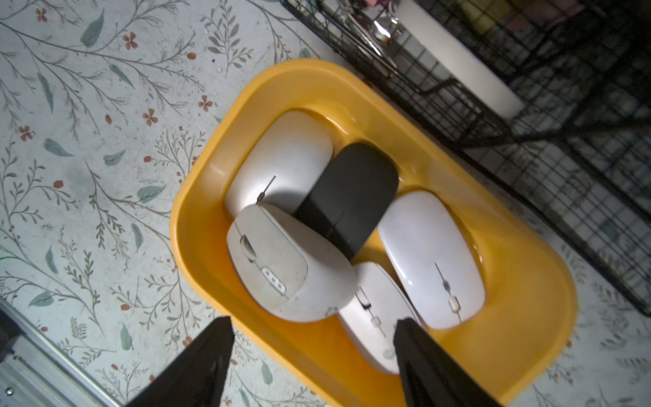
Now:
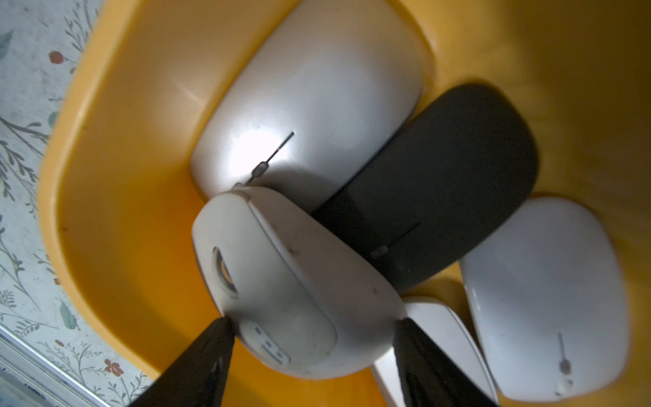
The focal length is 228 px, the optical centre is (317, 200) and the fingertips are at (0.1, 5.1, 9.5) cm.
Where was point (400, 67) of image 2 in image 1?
[319, 138]
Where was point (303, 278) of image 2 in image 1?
[288, 236]
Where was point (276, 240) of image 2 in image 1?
[274, 220]
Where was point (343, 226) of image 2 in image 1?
[308, 220]
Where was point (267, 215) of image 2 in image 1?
[269, 210]
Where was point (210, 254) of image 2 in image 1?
[239, 241]
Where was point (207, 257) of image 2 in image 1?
[238, 244]
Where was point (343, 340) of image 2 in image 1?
[311, 266]
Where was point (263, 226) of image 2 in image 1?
[267, 215]
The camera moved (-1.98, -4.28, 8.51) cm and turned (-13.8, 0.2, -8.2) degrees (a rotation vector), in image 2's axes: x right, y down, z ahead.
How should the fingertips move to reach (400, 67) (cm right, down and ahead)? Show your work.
In image 1: (319, 138)
Lens distortion: small
With the camera's turn undone = (319, 138) rotated by (13.8, -0.2, 8.2) degrees = (332, 75)
Shift in x = 332 − 400 = -68 px
Pixels from centre = 332 − 317 = 15 px
Depth = (focal length × move right − pixels from centre × move ahead) / shift = (228 × (-1.98) − 15 × 8.51) / (-68) = (-451.44 − 127.65) / (-68) = -579.09 / (-68) = 8.5 cm
Right of the camera ≈ 3.1 cm
Down from the camera ≈ -4.6 cm
From the fingertips = (right, down, depth) − fingertips = (3.1, -4.6, 8.5) − (0.1, 5.1, 9.5) = (3.0, -9.7, -1.0) cm
Between the fingers? no
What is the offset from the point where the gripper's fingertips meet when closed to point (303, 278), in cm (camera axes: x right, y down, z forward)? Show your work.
In image 1: (288, 236)
Lens distortion: small
With the camera's turn undone = (288, 236) rotated by (13.8, -0.2, 8.2) degrees = (286, 176)
Shift in y = 176 − 278 = -102 px
Pixels from centre = 176 − 200 = -24 px
Depth = (focal length × move down − pixels from centre × move ahead) / shift = (228 × (-4.28) − (-24) × 8.51) / (-102) = (-975.84 − (-204.24)) / (-102) = -771.6 / (-102) = 7.6 cm
Right of the camera ≈ -0.4 cm
Down from the camera ≈ 2.4 cm
From the fingertips = (right, down, depth) − fingertips = (-0.4, 2.4, 7.6) − (0.1, 5.1, 9.5) = (-0.5, -2.7, -1.9) cm
Between the fingers? no
